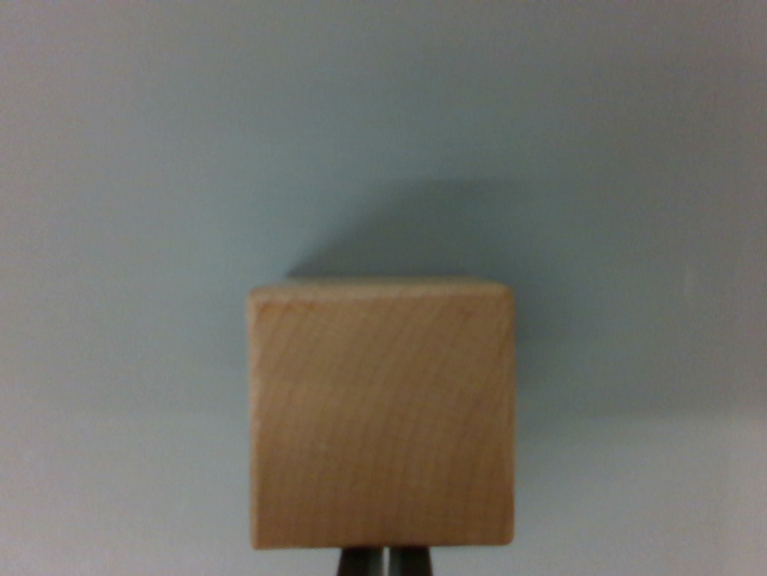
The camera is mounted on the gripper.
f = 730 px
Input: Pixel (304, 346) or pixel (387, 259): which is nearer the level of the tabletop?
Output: Pixel (387, 259) is lower.
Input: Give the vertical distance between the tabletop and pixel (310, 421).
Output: It's 0.043 m up.
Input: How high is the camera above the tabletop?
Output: It's 0.160 m up.
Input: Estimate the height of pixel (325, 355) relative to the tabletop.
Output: It's 0.043 m up.
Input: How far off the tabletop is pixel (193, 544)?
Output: It's 0.000 m up.
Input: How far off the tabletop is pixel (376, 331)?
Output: It's 0.043 m up.
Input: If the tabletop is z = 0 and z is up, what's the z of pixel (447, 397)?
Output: Its height is 0.044 m.
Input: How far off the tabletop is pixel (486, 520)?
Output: It's 0.044 m up.
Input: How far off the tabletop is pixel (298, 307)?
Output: Its height is 0.043 m.
